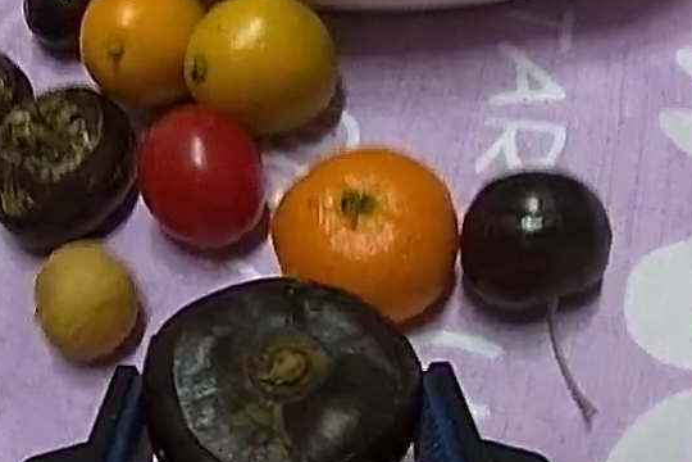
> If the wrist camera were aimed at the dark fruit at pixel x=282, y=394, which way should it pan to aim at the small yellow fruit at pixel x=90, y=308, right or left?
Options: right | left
left
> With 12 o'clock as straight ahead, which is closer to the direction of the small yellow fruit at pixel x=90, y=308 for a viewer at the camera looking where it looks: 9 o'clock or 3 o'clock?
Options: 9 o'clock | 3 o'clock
9 o'clock
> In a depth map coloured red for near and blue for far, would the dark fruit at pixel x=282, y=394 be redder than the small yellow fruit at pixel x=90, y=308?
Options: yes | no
yes
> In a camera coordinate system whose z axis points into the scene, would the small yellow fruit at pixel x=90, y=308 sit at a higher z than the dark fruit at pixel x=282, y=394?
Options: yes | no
yes
